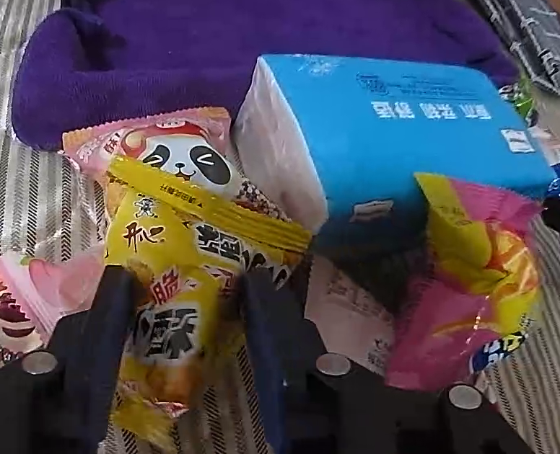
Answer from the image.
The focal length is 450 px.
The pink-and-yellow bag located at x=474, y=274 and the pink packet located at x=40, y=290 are 0.150 m apart.
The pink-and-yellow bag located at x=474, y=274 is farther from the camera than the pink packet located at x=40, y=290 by 0.025 m.
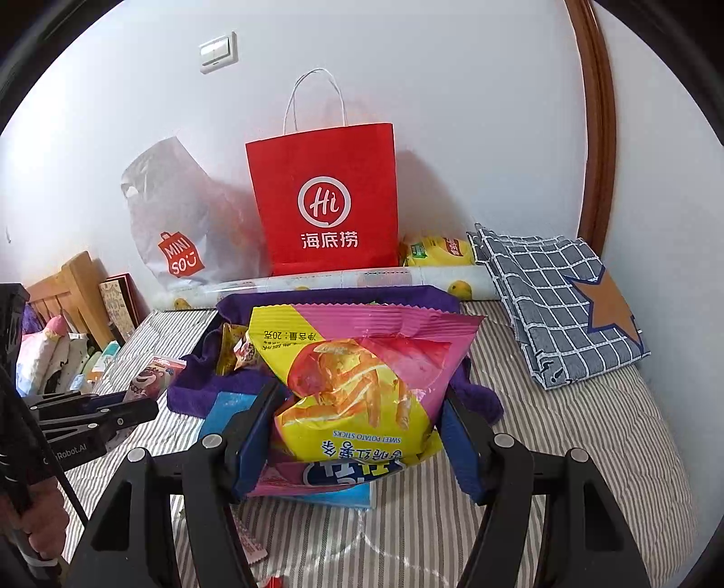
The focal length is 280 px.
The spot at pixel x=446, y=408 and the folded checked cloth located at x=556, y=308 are 0.358 m apart.
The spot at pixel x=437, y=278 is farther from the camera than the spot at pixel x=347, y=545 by 0.244 m.
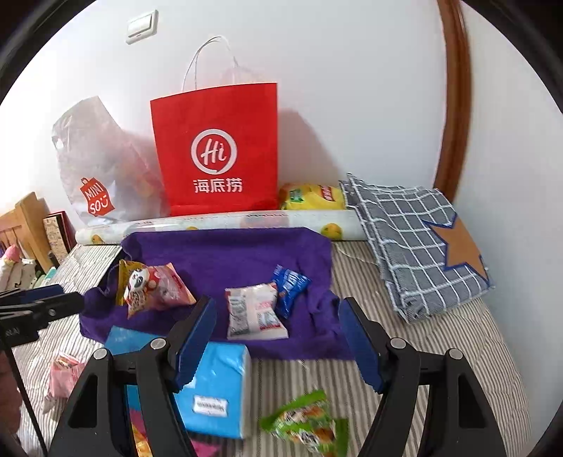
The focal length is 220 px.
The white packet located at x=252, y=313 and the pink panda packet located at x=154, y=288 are 0.125 m apart.
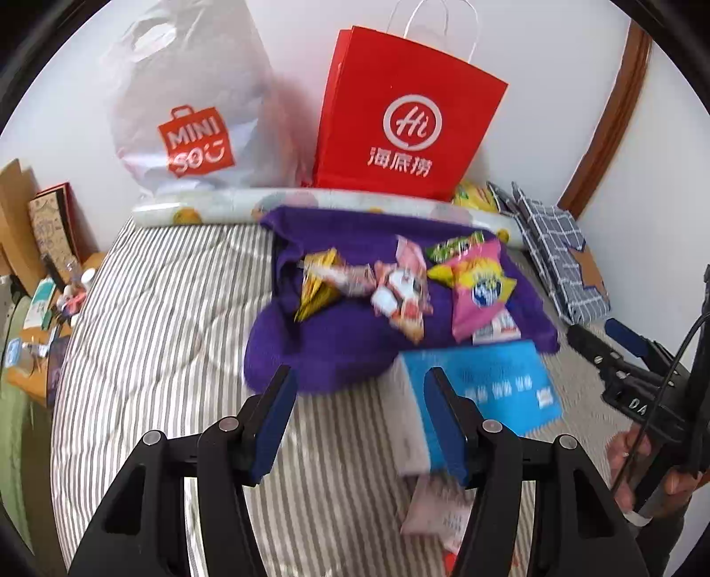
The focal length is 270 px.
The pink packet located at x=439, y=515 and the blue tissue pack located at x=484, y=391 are 0.101 m apart.
